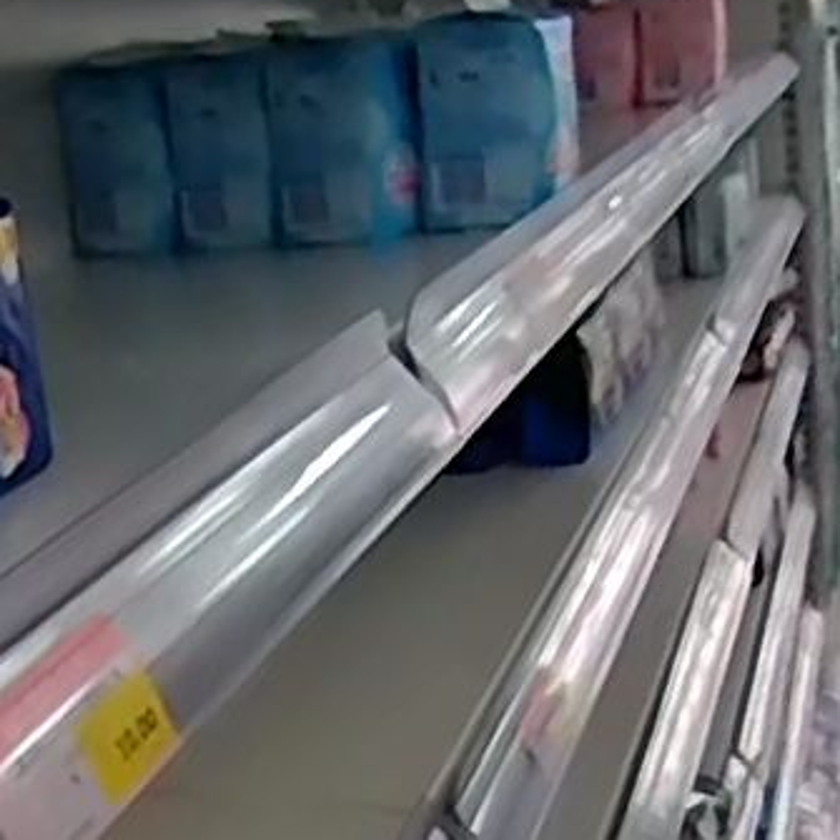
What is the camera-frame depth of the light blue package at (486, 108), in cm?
86.4
